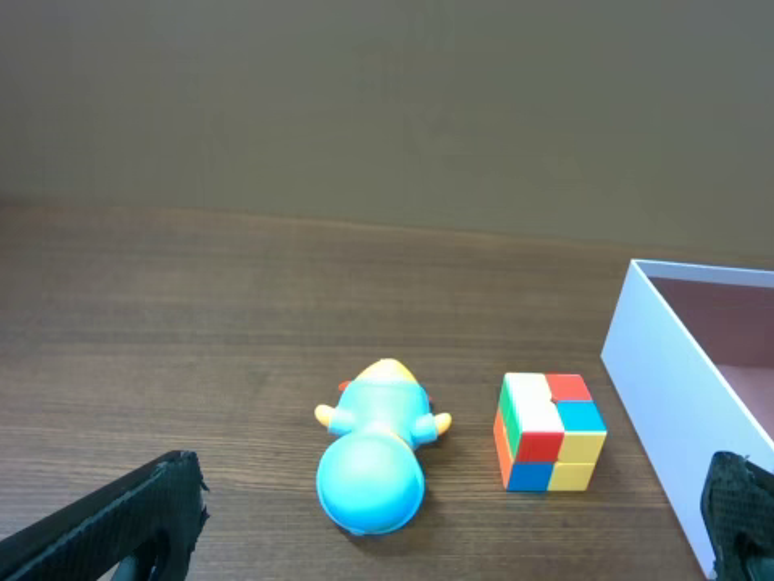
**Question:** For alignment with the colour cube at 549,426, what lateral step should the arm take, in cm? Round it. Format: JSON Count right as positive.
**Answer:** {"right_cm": 5}

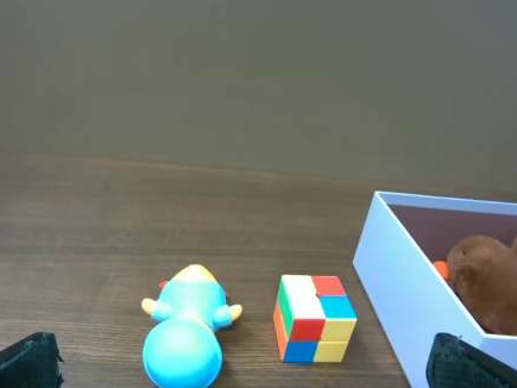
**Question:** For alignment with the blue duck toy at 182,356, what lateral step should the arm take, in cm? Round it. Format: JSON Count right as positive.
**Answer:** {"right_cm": -4}

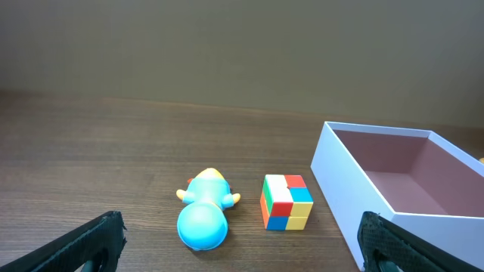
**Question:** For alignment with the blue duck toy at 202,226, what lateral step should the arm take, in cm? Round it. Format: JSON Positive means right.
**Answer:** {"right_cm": -4}

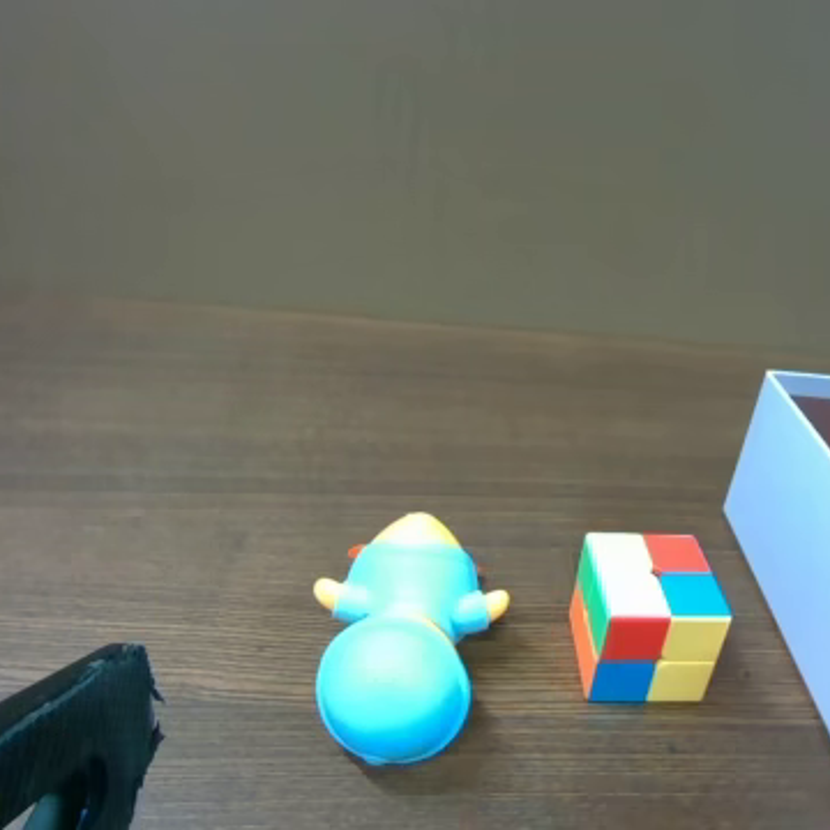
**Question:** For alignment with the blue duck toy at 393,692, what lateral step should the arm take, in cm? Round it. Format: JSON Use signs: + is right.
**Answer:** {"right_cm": -4}

